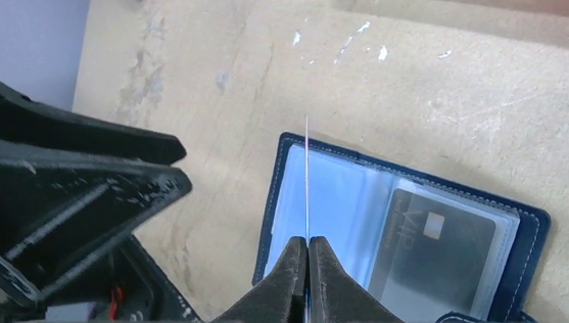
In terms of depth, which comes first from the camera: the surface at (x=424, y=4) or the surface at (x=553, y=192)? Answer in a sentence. The surface at (x=553, y=192) is closer.
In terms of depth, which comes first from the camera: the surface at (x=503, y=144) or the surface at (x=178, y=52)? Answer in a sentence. The surface at (x=503, y=144) is closer.
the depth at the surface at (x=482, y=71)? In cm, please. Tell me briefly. Looks like 19.4 centimeters.
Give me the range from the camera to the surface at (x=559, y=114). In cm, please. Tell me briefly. Close to 16.9 centimeters.
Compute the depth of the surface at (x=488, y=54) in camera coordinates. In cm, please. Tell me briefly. Roughly 19.3 centimeters from the viewpoint.
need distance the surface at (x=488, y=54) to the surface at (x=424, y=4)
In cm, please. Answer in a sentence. It comes to 4.5 centimeters.
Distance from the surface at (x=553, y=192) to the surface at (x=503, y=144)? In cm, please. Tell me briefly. Roughly 2.9 centimeters in a straight line.
